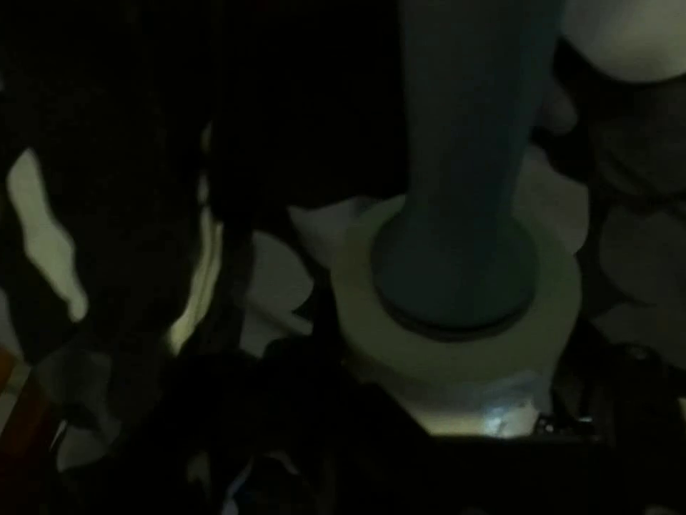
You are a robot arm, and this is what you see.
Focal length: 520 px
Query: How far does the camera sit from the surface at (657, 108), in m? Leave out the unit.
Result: 0.214
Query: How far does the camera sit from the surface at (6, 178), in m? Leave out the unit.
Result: 0.207
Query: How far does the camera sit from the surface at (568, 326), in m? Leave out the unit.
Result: 0.124
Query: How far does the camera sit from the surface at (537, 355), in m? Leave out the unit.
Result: 0.120
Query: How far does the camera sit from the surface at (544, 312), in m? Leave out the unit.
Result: 0.125
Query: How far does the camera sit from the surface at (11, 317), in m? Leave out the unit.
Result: 0.269
